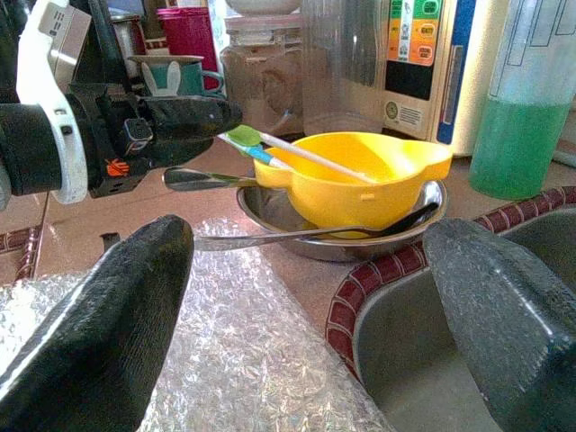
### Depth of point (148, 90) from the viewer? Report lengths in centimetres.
45.8 centimetres

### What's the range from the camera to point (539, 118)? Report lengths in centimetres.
27.8 centimetres

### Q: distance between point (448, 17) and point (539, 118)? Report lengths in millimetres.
118 millimetres

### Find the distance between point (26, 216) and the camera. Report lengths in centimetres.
34.5 centimetres

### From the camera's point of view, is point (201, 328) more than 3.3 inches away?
yes

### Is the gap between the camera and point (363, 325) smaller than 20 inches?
yes

